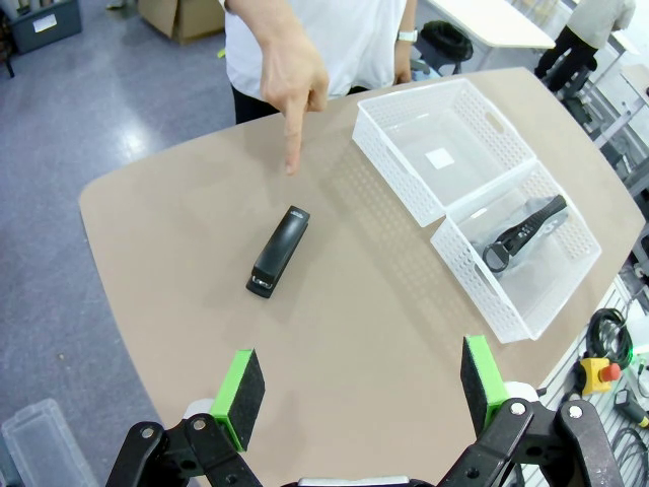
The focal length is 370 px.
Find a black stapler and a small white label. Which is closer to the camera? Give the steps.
Black stapler: pixel (271, 263), depth ~ 41.0 cm
Small white label: pixel (46, 22), depth ~ 154.4 cm
Compare the depths: 41.0 < 154.4
Answer: black stapler
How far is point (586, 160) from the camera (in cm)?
79.1
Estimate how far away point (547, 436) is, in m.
0.077
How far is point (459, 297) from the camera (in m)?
0.511
